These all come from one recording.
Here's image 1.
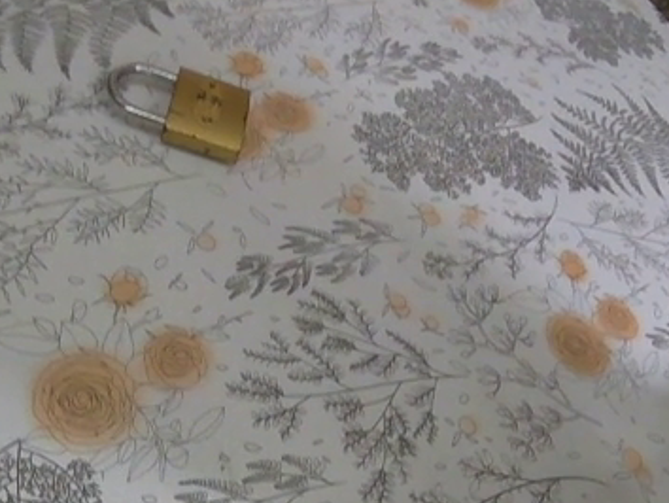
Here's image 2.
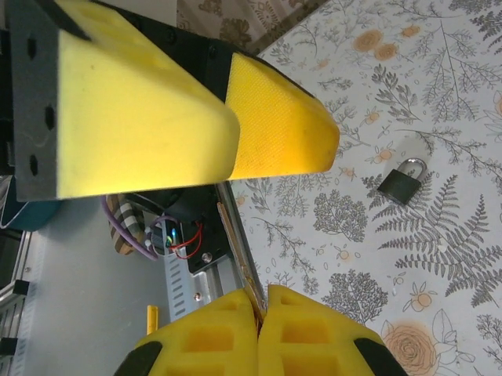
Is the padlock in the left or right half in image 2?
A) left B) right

B

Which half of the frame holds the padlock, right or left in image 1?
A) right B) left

B

